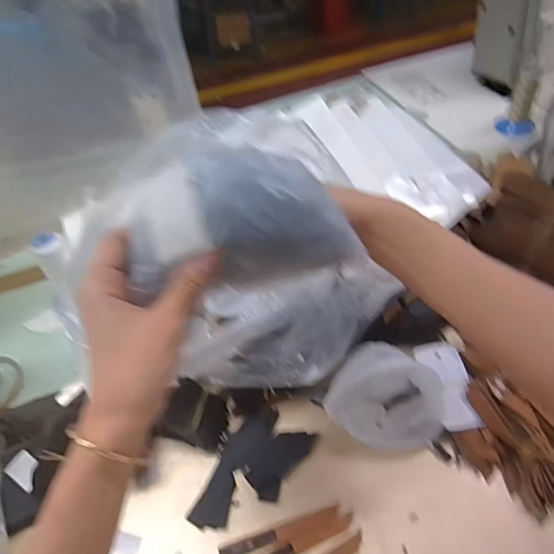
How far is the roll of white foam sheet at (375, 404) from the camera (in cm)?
50.2
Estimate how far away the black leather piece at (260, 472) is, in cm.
49.3
